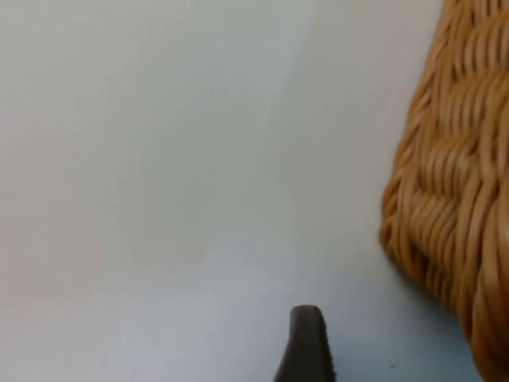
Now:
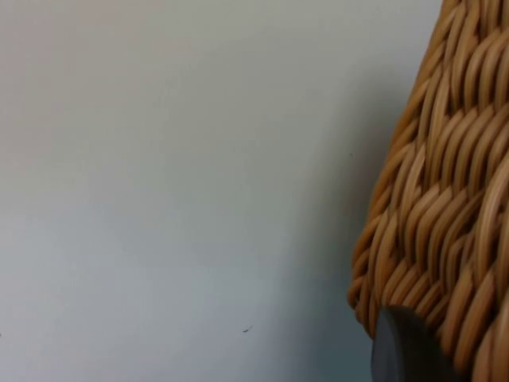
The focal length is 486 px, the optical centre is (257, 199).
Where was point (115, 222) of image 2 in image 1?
[222, 318]
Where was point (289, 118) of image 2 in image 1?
[373, 124]
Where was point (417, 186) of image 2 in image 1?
moved
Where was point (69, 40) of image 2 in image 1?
[109, 161]
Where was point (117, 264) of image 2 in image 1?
[238, 357]
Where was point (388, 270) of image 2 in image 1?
moved
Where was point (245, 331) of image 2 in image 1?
[394, 365]
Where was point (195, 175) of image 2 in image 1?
[287, 234]
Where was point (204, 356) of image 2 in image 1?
out of view
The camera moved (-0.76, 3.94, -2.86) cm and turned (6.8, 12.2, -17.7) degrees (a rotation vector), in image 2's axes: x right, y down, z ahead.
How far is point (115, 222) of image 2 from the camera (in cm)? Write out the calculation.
Match in image 1: (222, 318)
Lens distortion: small
With the camera's turn undone = (222, 318) rotated by (-6.8, -12.2, 17.7) degrees = (65, 353)
Disparity in y = 353 - 222 = 131 px
Pixels from centre = 353 - 199 = 154 px
Depth = (focal length * move down - pixels from centre * move ahead) / disparity = (486 * 3.94 - 154 * (-2.86)) / 131 = (1914.84 - (-440.44)) / 131 = 2355.28 / 131 = 18.0 cm
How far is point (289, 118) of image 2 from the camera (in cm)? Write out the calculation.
Match in image 1: (373, 124)
Lens distortion: small
With the camera's turn undone = (373, 124) rotated by (-6.8, -12.2, 17.7) degrees = (276, 205)
Disparity in y = 205 - 118 = 87 px
Pixels from centre = 205 - 199 = 6 px
Depth = (focal length * move down - pixels from centre * move ahead) / disparity = (486 * 3.94 - 6 * (-2.86)) / 87 = (1914.84 - (-17.16)) / 87 = 1932 / 87 = 22.2 cm
